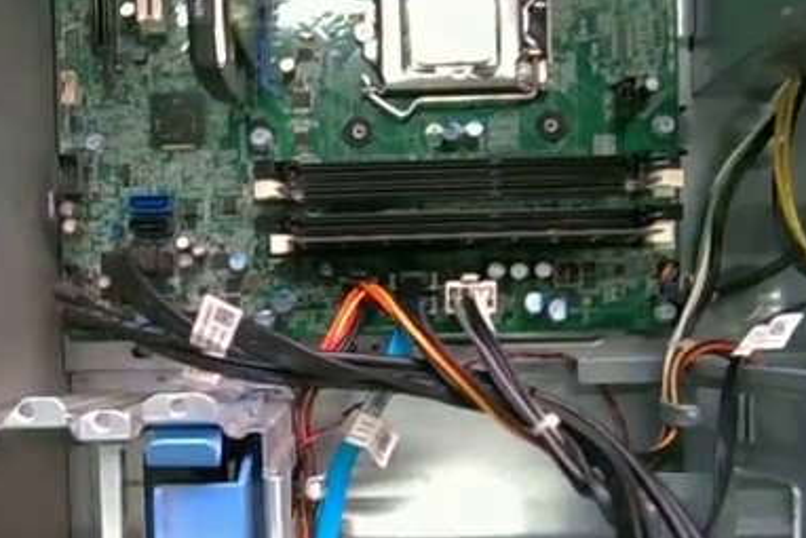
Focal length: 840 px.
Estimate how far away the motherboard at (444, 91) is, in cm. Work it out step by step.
Real size: about 24.1 cm
Endpoints: (60, 91), (678, 91)
Size in pixels = 678 - 60 = 618 px
Depth = focal length * real size / size in pixels = 840 * 24.1 / 618 = 32.8 cm
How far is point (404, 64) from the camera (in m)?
0.32
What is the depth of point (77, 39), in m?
0.33
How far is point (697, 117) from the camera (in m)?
0.33
